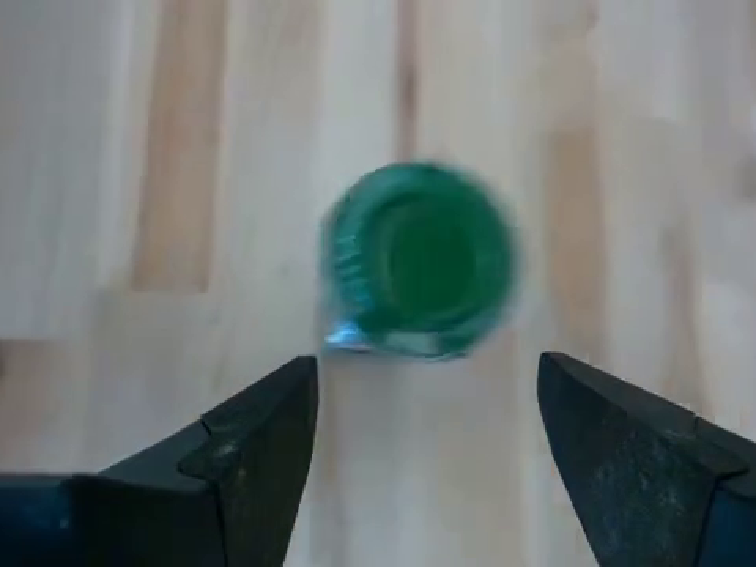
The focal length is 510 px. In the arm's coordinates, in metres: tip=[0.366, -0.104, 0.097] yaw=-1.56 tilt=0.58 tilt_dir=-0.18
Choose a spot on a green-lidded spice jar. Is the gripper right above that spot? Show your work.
Green-lidded spice jar: at (419, 259)
Spot straight below the gripper: (373, 388)
Offset right in the picture ≈ -0.002 m
Offset up in the picture ≈ 0.024 m
Picture right, in the arm's axes = (cos(yaw), sin(yaw)) = (cos(-1.56), sin(-1.56)) = (0.011, -1.000)
Picture up, in the arm's axes = (-sin(yaw), cos(yaw)) = (1.000, 0.011)
Move = offset right * picture right + offset up * picture up = -0.002 * (0.011, -1.000) + 0.024 * (1.000, 0.011) = (0.024, 0.002) m
New position = tip + move = (0.366, -0.104) + (0.024, 0.002) = (0.390, -0.102) m
Distance to move = sqrt(0.024^2 + 0.002^2) = 0.024 m
Lined up (within 0.02 m)? 0.024 >= 0.02, so no
